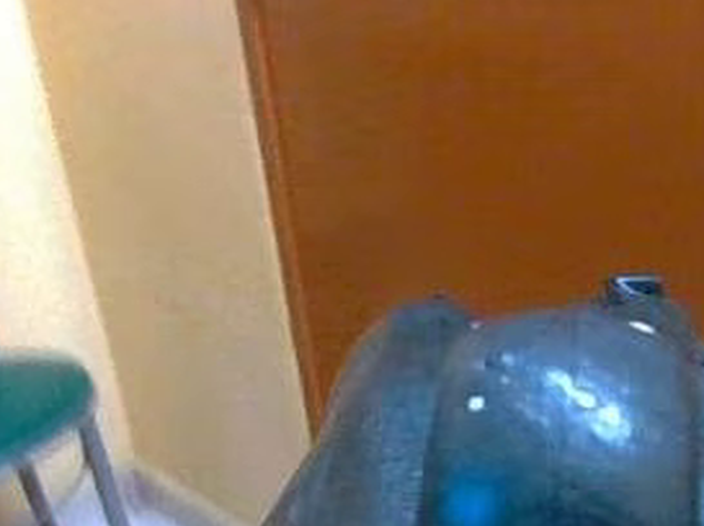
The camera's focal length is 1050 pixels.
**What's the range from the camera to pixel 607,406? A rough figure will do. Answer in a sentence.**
The camera's distance to pixel 607,406 comes out to 59 mm.

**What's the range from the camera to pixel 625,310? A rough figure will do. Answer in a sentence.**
The camera's distance to pixel 625,310 comes out to 82 mm.

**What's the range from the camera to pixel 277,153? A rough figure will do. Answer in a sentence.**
The camera's distance to pixel 277,153 comes out to 1194 mm.

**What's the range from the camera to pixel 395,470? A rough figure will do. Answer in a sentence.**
The camera's distance to pixel 395,470 comes out to 67 mm.

